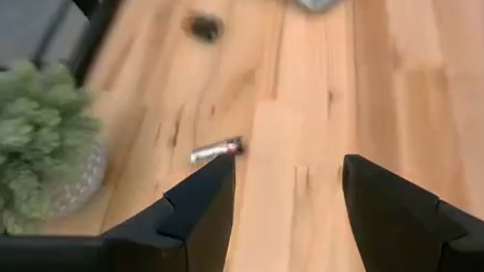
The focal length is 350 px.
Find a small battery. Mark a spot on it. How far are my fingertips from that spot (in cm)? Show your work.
Where the fingertips would meet: at (293, 172), depth ≈ 11.0 cm
Small battery: at (229, 145), depth ≈ 32.2 cm
Forward = object depth - fingertip depth = 32.2 - 11.0 = 21.2 cm
Right of the fingertips ≈ -3.8 cm
Down from the fingertips ≈ 1.3 cm
Total distance = sqrt(forward^2 + right^2 + down^2) = sqrt(21.2^2 + (-3.8)^2 + 1.3^2) = 21.6 cm
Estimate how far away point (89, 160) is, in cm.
31.3
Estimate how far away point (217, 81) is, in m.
0.383
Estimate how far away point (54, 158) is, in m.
0.270
